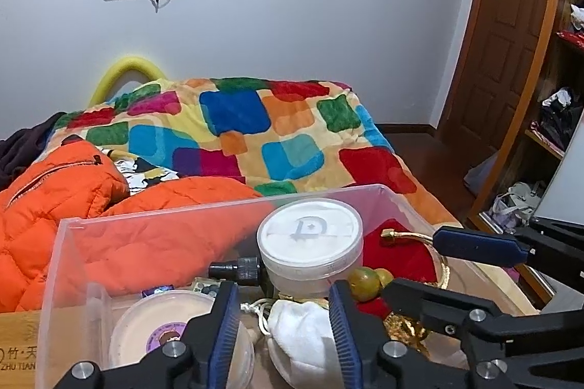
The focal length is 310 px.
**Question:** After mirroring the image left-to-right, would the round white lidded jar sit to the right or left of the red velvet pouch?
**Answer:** right

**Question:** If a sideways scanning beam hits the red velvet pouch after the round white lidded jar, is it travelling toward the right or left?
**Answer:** right

